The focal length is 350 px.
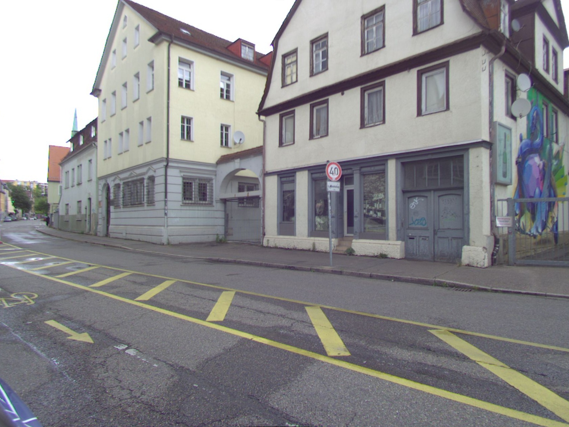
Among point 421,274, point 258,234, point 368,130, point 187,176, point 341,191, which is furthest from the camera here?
point 187,176

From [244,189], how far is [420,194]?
8442 millimetres

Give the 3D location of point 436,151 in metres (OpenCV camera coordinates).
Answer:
(4.64, -1.84, 10.88)

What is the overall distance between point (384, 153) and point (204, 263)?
6.87 m

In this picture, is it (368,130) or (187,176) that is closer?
(368,130)

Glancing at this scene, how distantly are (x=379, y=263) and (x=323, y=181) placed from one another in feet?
15.1

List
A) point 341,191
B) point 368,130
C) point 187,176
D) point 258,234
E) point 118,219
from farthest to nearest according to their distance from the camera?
point 187,176 > point 118,219 > point 258,234 > point 341,191 > point 368,130

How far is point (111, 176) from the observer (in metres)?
19.0

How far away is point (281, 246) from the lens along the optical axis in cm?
1477

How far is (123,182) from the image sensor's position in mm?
18442

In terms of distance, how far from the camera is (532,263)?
404 inches

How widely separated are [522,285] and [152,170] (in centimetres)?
1774

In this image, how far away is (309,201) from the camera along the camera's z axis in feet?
49.2

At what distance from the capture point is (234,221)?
17.1m

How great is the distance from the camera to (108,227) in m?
19.0

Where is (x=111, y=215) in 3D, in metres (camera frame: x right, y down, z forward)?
(-9.29, 0.09, 18.98)

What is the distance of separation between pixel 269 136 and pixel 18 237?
50.7ft

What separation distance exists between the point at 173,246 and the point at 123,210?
497 cm

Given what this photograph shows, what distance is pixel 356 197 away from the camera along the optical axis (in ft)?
41.7

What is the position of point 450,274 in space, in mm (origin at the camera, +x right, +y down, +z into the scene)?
(4135, 1479, 8872)

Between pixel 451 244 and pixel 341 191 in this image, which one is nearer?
pixel 451 244

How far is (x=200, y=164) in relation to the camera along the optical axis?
19.8 metres
